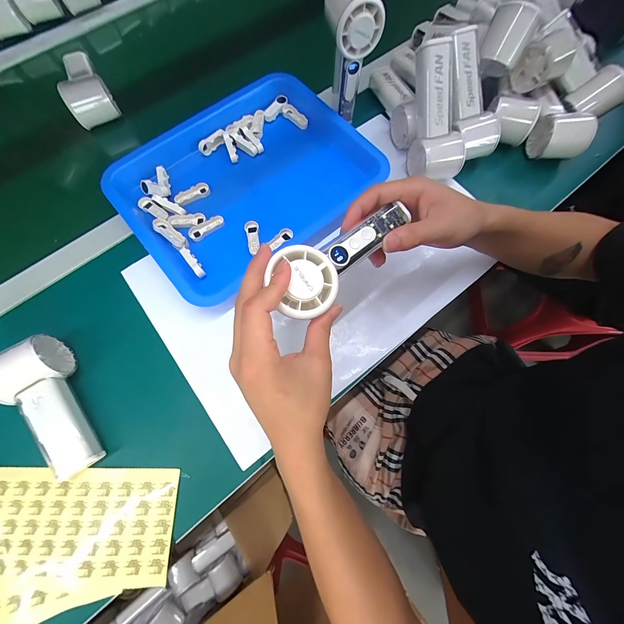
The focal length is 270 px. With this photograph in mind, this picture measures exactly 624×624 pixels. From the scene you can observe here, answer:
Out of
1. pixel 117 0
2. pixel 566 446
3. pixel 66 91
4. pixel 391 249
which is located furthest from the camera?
pixel 117 0

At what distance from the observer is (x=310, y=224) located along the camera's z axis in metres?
0.486

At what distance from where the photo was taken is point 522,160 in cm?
41.8

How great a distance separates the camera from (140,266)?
1.174 feet

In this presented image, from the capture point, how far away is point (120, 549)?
273mm

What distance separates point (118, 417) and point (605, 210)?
3.420 feet

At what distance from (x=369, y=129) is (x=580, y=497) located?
1.877ft

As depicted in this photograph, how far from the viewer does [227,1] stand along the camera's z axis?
2.139 feet

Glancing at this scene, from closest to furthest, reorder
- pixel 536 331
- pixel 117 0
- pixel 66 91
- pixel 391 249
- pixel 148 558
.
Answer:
pixel 391 249 < pixel 148 558 < pixel 66 91 < pixel 117 0 < pixel 536 331

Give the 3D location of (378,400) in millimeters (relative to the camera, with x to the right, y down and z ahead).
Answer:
(123, 163, 499)

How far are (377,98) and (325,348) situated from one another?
17.99 inches

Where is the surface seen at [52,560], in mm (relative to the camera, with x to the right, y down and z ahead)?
(-257, 246, 269)

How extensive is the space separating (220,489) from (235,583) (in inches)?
18.56

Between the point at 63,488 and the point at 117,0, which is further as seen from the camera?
the point at 117,0

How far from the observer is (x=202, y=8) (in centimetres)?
65.5

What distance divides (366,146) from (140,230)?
0.330 metres

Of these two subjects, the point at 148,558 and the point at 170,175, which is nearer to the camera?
the point at 148,558

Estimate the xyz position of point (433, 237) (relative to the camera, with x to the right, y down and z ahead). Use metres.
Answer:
(0.105, -0.065, 0.235)

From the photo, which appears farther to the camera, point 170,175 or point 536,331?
point 536,331

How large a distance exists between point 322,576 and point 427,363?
34.9 cm

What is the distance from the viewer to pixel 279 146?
0.433 m

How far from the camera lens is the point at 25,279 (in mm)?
366

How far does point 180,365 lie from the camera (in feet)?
1.082
